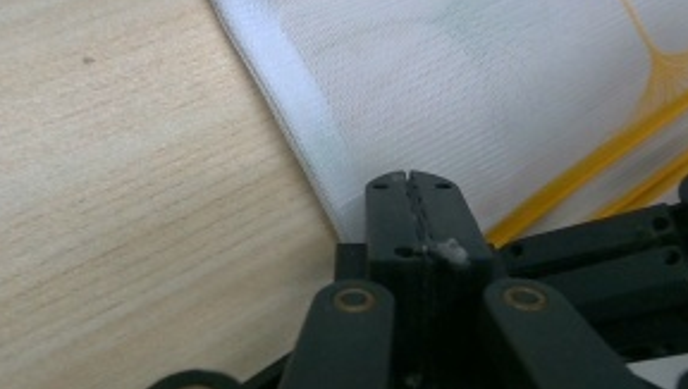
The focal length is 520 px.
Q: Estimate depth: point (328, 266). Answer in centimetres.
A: I'd say 11.1 centimetres.
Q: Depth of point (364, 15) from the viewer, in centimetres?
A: About 11.6 centimetres from the camera.
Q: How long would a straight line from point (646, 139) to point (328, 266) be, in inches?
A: Estimated: 3.9 inches.
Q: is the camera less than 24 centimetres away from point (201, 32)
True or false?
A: True.
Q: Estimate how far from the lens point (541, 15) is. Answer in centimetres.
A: Roughly 12.9 centimetres.
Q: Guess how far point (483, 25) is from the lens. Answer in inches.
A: That's 4.9 inches.
